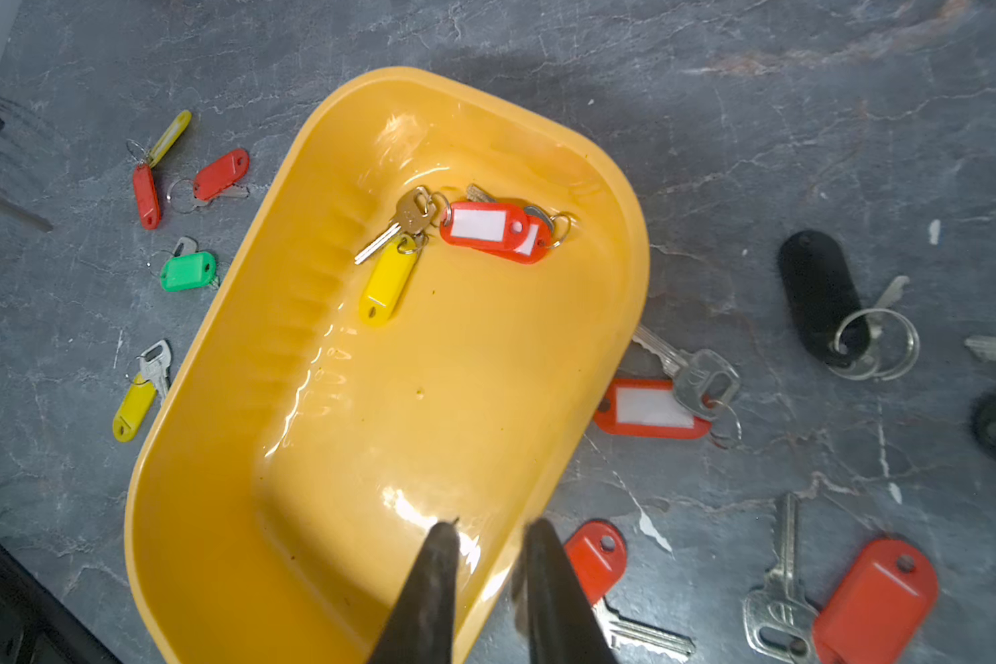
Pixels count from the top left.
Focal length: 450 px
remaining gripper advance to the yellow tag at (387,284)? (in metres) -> 0.150 metres.
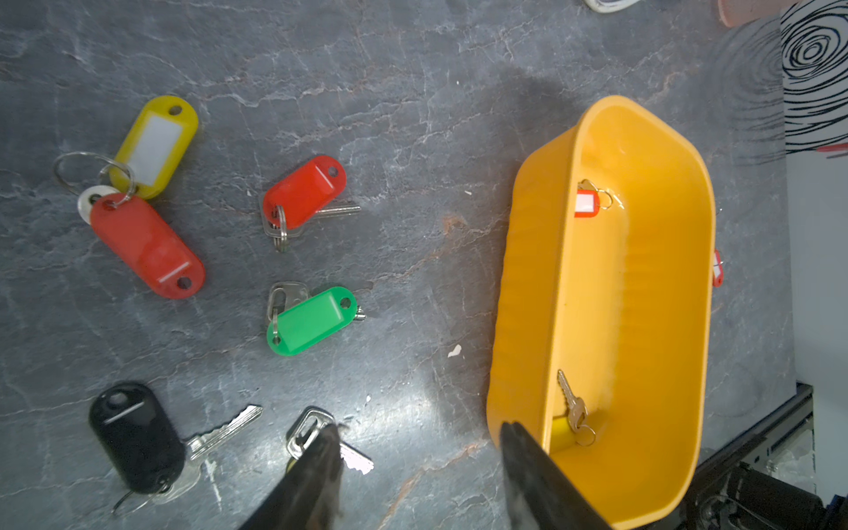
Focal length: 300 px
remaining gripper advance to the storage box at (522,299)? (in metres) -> 0.095 metres.
